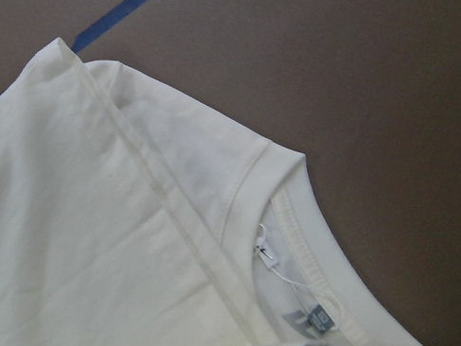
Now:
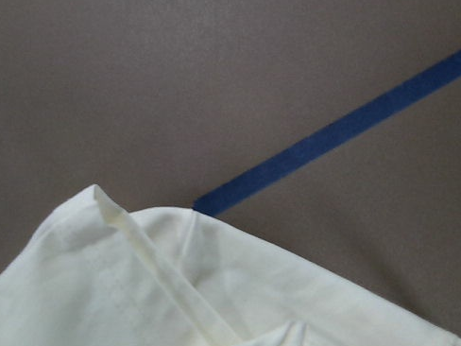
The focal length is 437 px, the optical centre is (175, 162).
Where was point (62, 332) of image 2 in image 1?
[4, 124]
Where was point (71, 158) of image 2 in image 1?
[0, 23]
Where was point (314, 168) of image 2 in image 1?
[148, 6]
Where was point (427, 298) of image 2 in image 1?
[219, 73]
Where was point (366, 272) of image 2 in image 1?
[182, 63]
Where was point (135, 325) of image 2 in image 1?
[45, 111]
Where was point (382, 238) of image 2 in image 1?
[191, 42]
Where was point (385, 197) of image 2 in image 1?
[192, 17]
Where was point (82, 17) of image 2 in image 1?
out of view
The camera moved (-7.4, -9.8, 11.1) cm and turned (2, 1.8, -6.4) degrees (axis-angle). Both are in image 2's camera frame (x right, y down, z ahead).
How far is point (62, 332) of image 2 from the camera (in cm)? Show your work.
In image 1: (4, 124)
Lens distortion: small
With the camera's turn undone = (4, 124) rotated by (-2, -1.8, 6.4) degrees = (-7, 119)
Parallax in y = 119 - 332 = -213 px
Pixels from centre = 119 - 162 = -43 px
Depth = (focal length × move down - pixels from centre × move ahead) / parallax = (437 × (-9.8) - (-43) × 11.1) / (-213) = (-4282.6 - (-477.3)) / (-213) = -3805.3 / (-213) = 17.9 cm
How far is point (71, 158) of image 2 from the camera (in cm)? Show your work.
In image 1: (0, 23)
Lens distortion: small
With the camera's turn undone = (0, 23) rotated by (-2, -1.8, 6.4) degrees = (2, 19)
Parallax in y = 19 - 158 = -139 px
Pixels from centre = 19 - 162 = -143 px
Depth = (focal length × move down - pixels from centre × move ahead) / parallax = (437 × (-9.8) - (-143) × 11.1) / (-139) = (-4282.6 - (-1587.3)) / (-139) = -2695.3 / (-139) = 19.4 cm
